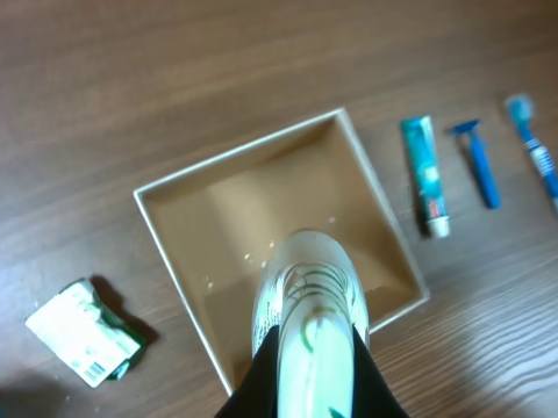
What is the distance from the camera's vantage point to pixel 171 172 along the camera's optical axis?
404mm

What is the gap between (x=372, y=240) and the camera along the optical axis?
0.384 meters

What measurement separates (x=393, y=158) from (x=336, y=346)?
39.0 cm

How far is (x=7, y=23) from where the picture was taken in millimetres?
399

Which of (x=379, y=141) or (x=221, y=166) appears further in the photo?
(x=379, y=141)

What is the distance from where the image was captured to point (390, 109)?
43.6 centimetres

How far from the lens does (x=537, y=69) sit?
0.465m

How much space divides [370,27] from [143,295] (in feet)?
1.290

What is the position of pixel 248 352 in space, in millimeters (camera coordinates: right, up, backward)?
(-31, -149, -395)

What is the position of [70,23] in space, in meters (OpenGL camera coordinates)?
(-0.212, 0.189, -0.405)

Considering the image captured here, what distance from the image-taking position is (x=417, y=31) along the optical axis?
1.472ft

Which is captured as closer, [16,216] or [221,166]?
[221,166]

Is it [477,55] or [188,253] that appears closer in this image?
[188,253]

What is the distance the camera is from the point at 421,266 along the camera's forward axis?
1.396 feet

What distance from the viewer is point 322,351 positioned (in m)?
0.071

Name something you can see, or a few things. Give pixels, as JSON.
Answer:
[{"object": "white bottle", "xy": [307, 289]}]

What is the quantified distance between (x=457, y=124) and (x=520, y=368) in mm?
309

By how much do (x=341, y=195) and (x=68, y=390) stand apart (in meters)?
0.330
